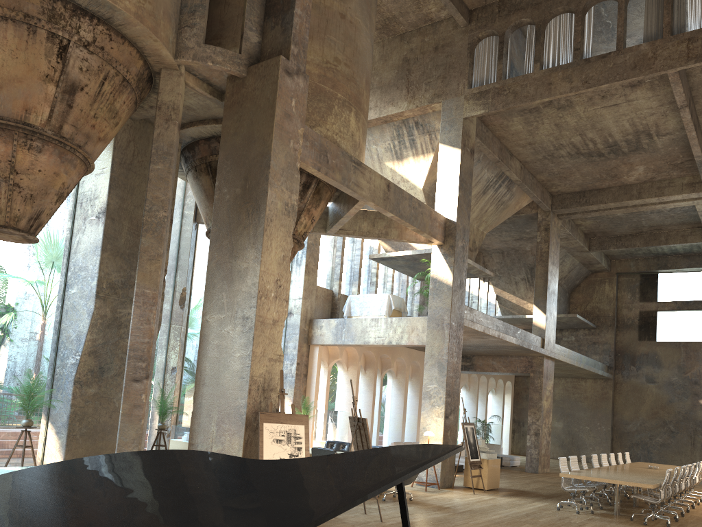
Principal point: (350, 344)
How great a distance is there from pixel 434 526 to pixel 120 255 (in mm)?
6841

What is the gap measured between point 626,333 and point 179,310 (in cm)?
2141

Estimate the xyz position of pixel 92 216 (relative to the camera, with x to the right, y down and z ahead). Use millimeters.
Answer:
(-4439, -2203, 10334)

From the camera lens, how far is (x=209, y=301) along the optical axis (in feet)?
28.3

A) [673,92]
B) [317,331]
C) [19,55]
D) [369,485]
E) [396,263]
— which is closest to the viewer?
[369,485]

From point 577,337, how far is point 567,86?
56.6 ft

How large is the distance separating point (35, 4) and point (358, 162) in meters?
5.81

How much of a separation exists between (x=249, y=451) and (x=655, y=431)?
23.5 m

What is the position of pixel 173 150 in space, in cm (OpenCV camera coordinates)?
(-255, -279, 866)

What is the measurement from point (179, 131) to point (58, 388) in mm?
4789

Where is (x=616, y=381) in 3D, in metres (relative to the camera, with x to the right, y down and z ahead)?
(12.10, 1.64, 27.45)

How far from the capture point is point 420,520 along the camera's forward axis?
9499 millimetres

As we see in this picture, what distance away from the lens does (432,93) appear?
594 inches

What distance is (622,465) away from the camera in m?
15.1

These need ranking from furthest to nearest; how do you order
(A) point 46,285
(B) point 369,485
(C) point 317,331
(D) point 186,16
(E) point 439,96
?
(A) point 46,285, (C) point 317,331, (E) point 439,96, (D) point 186,16, (B) point 369,485

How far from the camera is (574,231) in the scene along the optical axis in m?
23.1

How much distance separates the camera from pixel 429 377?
1413 centimetres

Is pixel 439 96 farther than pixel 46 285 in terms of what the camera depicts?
No

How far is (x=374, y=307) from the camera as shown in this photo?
54.3 ft

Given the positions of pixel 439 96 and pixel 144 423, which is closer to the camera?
pixel 144 423

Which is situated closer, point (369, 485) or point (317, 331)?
point (369, 485)

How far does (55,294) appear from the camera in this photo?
40998mm

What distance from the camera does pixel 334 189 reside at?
12351 millimetres
